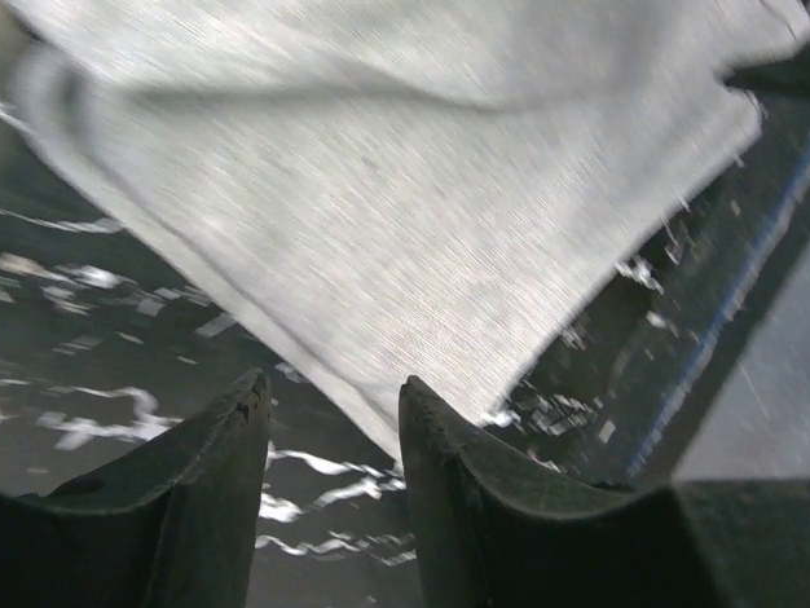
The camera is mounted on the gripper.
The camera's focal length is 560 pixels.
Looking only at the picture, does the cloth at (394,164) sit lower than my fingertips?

No.

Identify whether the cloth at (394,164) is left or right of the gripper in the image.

Right.

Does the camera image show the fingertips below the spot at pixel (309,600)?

No.

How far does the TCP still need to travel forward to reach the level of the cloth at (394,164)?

~3.5 inches.

